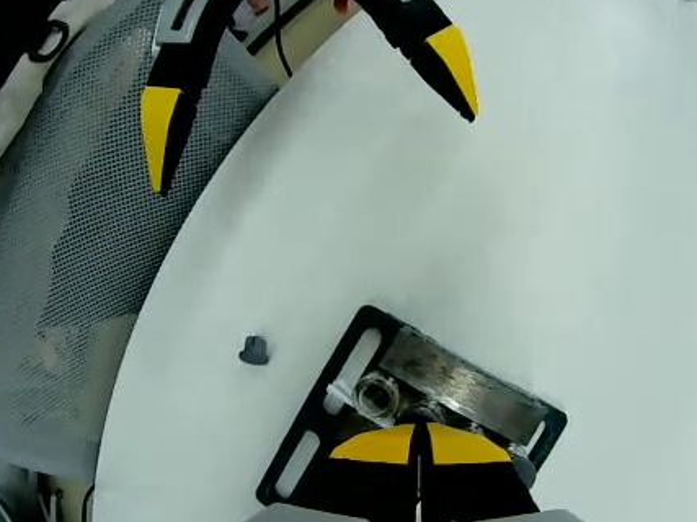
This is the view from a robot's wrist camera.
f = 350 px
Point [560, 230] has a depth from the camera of 18.3 cm.
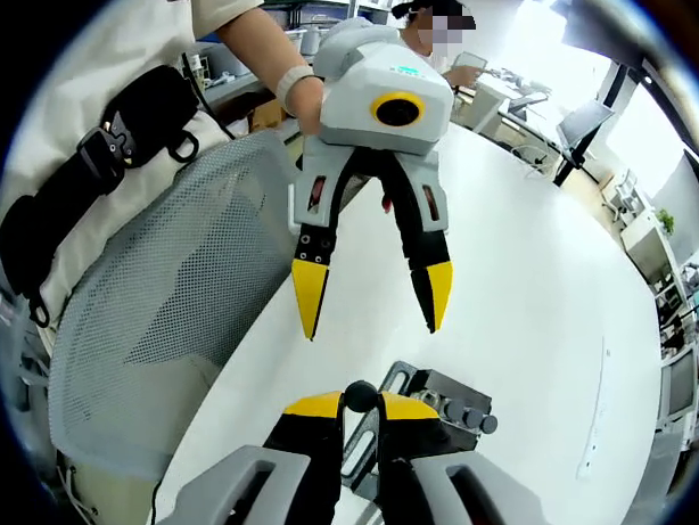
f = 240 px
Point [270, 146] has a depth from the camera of 23.6 cm.
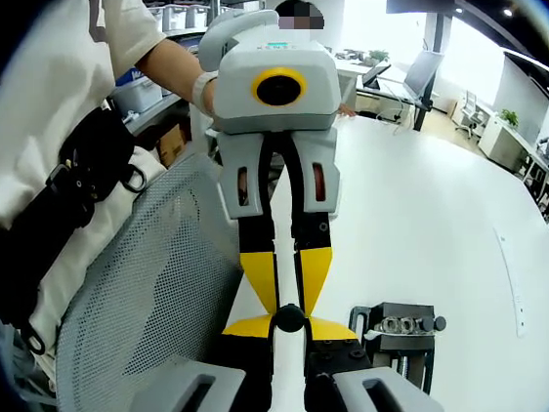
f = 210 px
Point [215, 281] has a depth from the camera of 27.7 cm.
